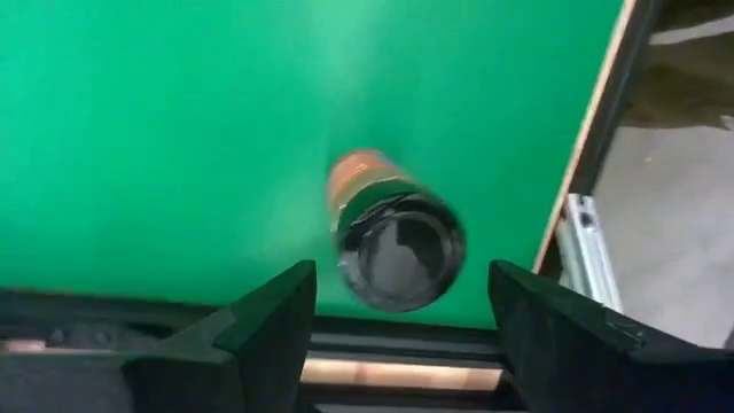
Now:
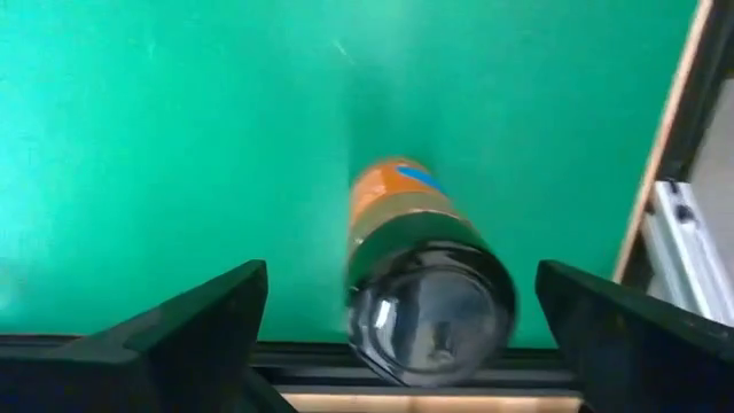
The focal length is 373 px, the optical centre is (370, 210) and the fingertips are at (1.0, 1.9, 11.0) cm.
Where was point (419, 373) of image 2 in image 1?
[385, 297]
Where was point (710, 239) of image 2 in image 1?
[603, 241]
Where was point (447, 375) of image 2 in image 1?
[406, 302]
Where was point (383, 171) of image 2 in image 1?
[360, 156]
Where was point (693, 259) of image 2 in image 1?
[590, 256]
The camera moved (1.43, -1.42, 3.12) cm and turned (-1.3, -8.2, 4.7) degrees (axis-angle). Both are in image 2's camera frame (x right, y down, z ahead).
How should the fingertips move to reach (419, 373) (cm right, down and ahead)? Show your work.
Match in image 1: (385, 297)
Lens distortion: small
With the camera's turn undone = (385, 297) rotated by (1.3, 8.2, -4.7) degrees = (446, 286)
Disparity in y = 286 - 373 = -87 px
Pixels from centre = 286 - 210 = 76 px
Depth = (focal length × move down - pixels from centre × move ahead) / disparity = (373 × (-1.42) - 76 × 3.12) / (-87) = (-529.66 - 237.12) / (-87) = -766.78 / (-87) = 8.8 cm
Right of the camera = (x - centre x) × depth / focal length = (419 - 370) × 8.8 / 373 = 1.2 cm
Down from the camera = (y - centre y) × depth / focal length = (373 - 210) × 8.8 / 373 = 3.8 cm
From the fingertips = (right, down, depth) - fingertips = (1.2, 3.8, 8.8) - (1.0, 1.9, 11.0) = (0.2, 1.9, -2.2) cm
If I closed now, would that point be between the fingertips? maybe
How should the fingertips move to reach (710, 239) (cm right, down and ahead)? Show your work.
Match in image 1: (603, 241)
Lens distortion: small
With the camera's turn undone = (603, 241) rotated by (1.3, 8.2, -4.7) degrees = (686, 212)
Disparity in y = 212 - 239 = -27 px
Pixels from centre = 212 - 210 = 2 px
Depth = (focal length × move down - pixels from centre × move ahead) / disparity = (373 × (-1.42) - 2 × 3.12) / (-27) = (-529.66 - 6.24) / (-27) = -535.9 / (-27) = 19.8 cm
Right of the camera ≈ 18.3 cm
Down from the camera ≈ 1.6 cm
From the fingertips = (right, down, depth) - fingertips = (18.3, 1.6, 19.8) - (1.0, 1.9, 11.0) = (17.3, -0.3, 8.8) cm
If I closed now, would that point be between the fingertips? no
